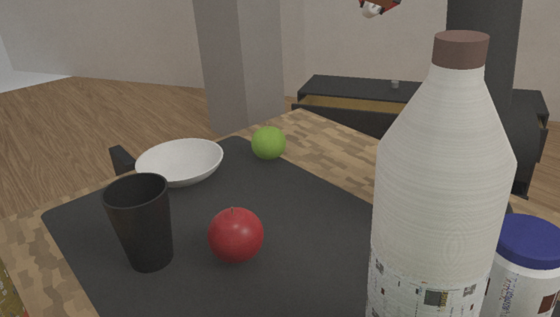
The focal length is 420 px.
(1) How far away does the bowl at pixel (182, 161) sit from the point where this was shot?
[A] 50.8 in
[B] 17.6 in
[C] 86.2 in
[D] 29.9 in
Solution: [D] 29.9 in
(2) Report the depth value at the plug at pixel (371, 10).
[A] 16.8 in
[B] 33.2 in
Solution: [B] 33.2 in
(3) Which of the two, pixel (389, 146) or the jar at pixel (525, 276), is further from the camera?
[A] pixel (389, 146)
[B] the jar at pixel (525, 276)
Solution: [B] the jar at pixel (525, 276)
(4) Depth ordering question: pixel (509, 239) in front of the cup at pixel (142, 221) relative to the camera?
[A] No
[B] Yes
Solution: [B] Yes
